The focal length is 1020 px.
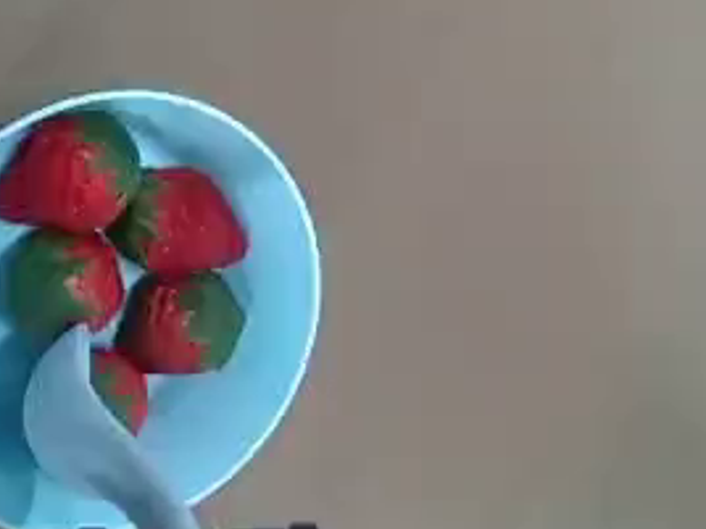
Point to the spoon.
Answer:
[101, 446]

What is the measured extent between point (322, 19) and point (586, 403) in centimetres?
21.2

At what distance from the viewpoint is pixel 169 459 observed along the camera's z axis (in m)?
0.291

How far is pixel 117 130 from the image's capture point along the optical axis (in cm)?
26.0

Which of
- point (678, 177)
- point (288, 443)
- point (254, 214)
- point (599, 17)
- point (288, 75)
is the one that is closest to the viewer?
point (254, 214)

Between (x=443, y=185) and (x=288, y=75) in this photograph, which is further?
(x=443, y=185)

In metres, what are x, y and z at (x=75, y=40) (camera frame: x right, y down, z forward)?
(-0.078, -0.063, 0.279)

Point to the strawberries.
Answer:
(127, 248)

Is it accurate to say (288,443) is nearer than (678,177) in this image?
Yes

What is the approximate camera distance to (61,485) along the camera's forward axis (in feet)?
0.904

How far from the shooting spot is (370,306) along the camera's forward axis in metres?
0.363

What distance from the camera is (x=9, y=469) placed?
0.265m

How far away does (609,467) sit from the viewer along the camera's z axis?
0.465 metres

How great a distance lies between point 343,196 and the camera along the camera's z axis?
1.132 ft

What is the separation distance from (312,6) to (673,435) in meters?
0.282

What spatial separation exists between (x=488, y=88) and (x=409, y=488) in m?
0.154

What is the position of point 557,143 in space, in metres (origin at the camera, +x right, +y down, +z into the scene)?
(0.077, -0.046, 0.398)

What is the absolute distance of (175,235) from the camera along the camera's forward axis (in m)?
0.269

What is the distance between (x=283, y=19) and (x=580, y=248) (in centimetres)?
16.8
